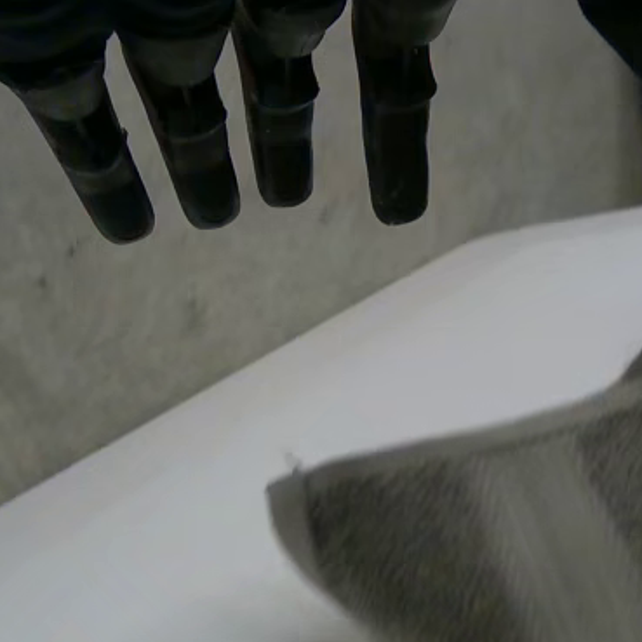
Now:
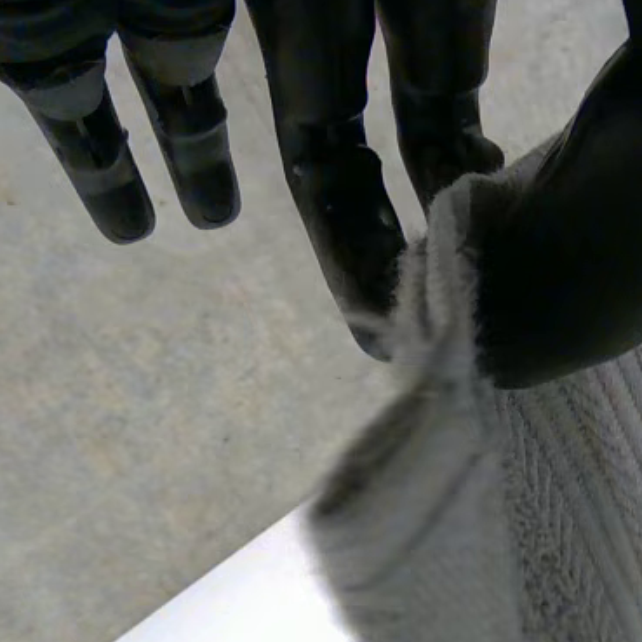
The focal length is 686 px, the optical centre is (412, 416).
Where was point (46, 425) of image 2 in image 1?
out of view
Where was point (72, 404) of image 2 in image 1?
out of view
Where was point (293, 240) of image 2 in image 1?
out of view
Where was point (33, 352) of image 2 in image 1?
out of view
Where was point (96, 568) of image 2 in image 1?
out of view
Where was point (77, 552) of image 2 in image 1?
out of view
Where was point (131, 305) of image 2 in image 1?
out of view
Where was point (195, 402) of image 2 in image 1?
out of view
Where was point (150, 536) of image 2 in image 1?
out of view
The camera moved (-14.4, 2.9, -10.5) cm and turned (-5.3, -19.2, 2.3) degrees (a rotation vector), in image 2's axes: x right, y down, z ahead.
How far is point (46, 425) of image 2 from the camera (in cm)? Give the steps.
Match in image 1: out of view, so can't triangulate
Depth by eye: about 60.1 cm
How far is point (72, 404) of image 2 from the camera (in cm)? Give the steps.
Match in image 1: out of view, so can't triangulate
Depth by eye: about 60.8 cm
